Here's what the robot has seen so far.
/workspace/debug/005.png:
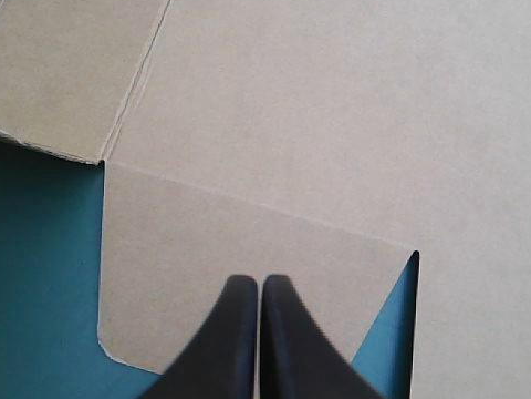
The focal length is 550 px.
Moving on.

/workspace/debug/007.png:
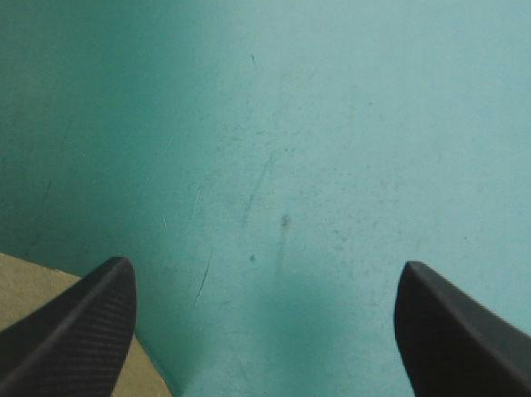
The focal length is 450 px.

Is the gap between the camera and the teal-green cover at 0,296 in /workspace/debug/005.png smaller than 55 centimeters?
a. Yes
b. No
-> a
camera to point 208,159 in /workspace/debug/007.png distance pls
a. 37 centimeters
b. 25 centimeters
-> a
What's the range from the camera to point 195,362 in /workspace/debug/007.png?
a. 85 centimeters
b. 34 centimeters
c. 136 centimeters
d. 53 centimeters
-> b
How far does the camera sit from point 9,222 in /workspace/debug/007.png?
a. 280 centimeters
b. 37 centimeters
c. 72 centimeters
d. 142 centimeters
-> b
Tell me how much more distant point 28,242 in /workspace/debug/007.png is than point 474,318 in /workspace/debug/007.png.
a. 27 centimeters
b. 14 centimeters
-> a
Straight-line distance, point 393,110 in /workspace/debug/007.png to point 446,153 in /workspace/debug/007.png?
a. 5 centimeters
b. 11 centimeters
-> a
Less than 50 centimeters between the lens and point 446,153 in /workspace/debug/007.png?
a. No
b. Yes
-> b
